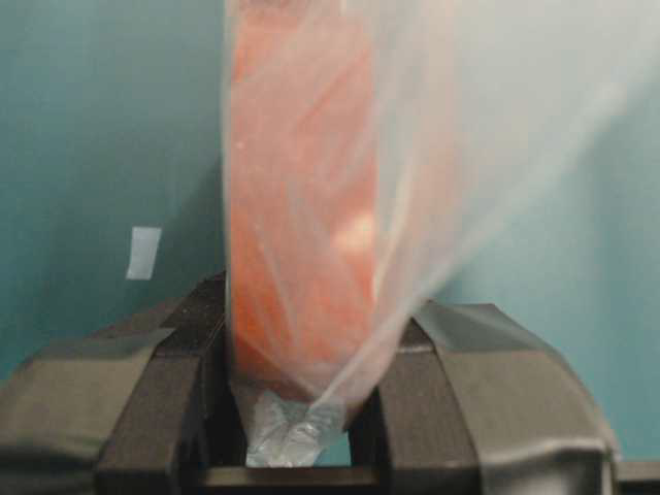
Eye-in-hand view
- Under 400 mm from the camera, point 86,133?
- yes
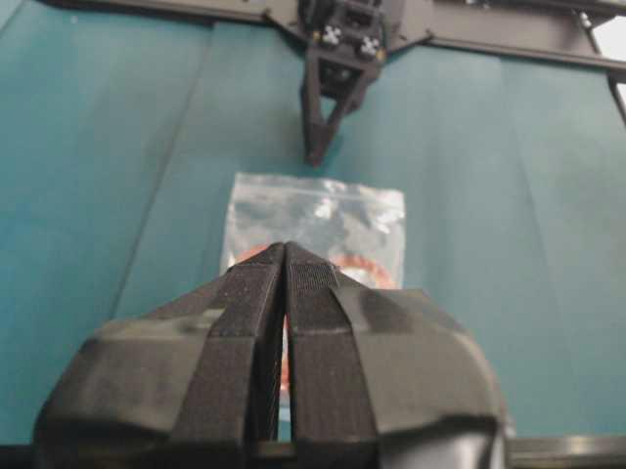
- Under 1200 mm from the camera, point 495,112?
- yes
